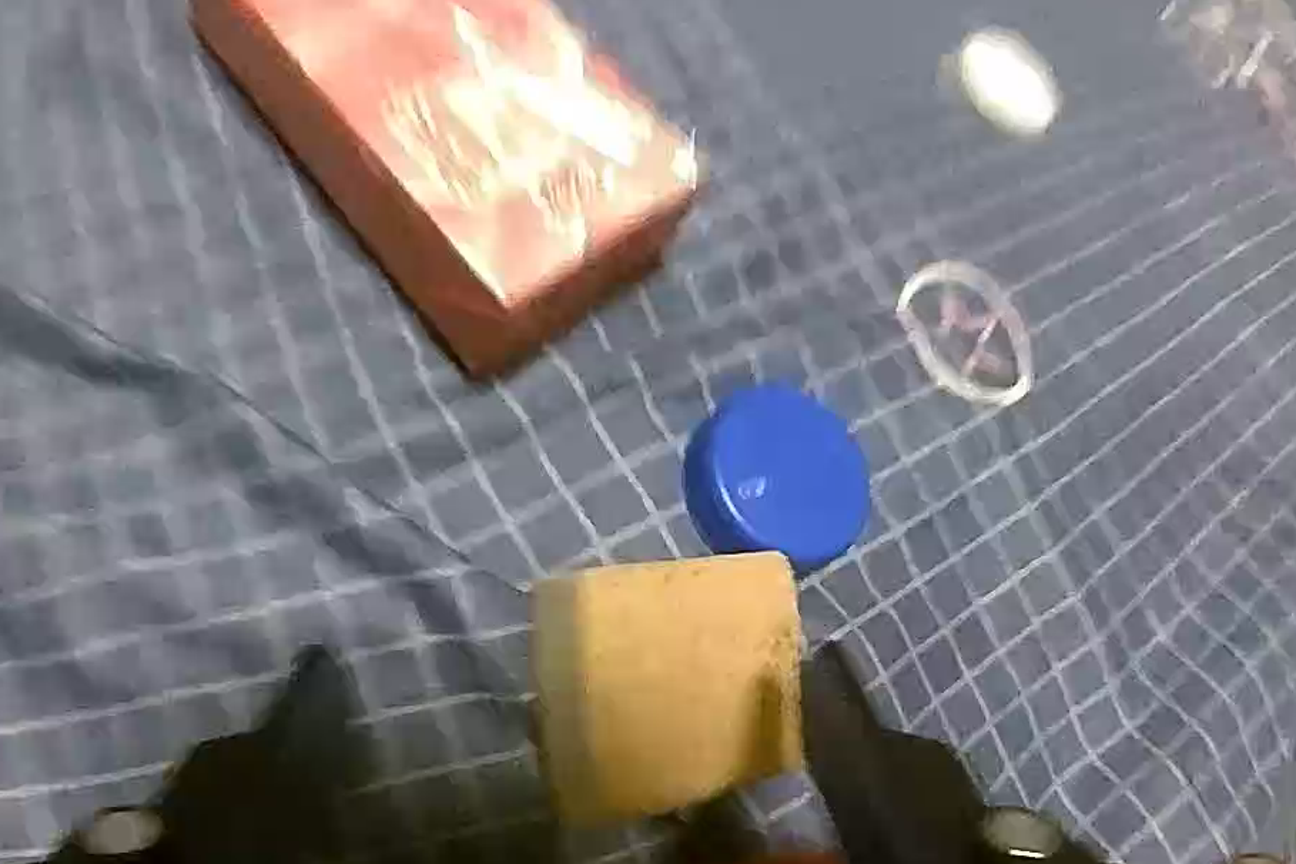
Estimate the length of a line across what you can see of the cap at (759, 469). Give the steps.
True size: about 4.5 cm
Edge pixels: (684, 449), (870, 499)
Size in the image = sqrt((870 - 684)^2 + (499 - 449)^2) = 193 px
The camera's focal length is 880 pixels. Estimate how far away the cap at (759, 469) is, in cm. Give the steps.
Depth = focal length * true size / size in the image = 880 * 4.5 / 193 = 20.5 cm
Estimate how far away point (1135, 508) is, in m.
0.219
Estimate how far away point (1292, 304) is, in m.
0.261
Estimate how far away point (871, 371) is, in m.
0.220
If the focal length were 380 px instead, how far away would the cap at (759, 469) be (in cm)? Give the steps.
Depth = focal length * true size / size in the image = 380 * 4.5 / 193 = 8.9 cm
